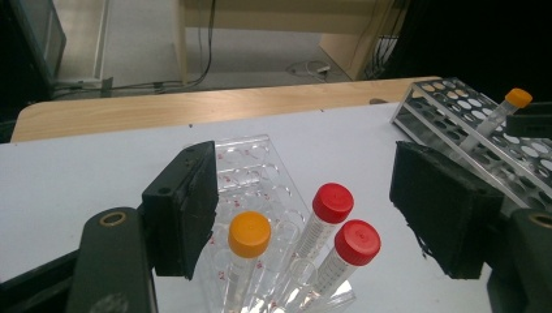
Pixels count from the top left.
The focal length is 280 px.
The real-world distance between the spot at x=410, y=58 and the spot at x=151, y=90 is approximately 135.8 centimetres.
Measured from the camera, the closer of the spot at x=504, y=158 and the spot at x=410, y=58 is the spot at x=504, y=158.
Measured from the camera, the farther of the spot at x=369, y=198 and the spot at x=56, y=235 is the spot at x=369, y=198.
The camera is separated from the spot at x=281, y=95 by 48.8 centimetres.
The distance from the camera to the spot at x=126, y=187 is 28.4 centimetres.
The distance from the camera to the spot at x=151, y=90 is 152.6 centimetres.
